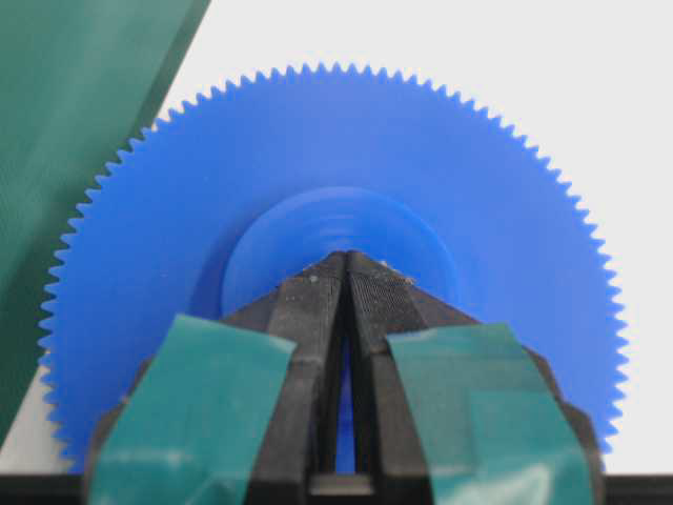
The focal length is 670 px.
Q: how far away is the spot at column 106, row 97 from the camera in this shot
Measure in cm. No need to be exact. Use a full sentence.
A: The distance between the lens and the spot at column 106, row 97 is 21cm.
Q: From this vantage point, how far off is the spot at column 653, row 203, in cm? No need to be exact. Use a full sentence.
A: From the viewpoint of this photo, the spot at column 653, row 203 is 20cm away.
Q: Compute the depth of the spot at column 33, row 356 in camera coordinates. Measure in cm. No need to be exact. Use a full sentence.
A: The spot at column 33, row 356 lies at roughly 18cm from the camera.
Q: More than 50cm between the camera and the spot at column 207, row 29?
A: no
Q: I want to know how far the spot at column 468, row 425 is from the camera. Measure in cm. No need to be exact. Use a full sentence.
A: The spot at column 468, row 425 appears at a camera distance of 7cm.
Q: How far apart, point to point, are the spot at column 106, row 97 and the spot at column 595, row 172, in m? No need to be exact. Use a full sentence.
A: The distance from the spot at column 106, row 97 to the spot at column 595, row 172 is 0.15m.
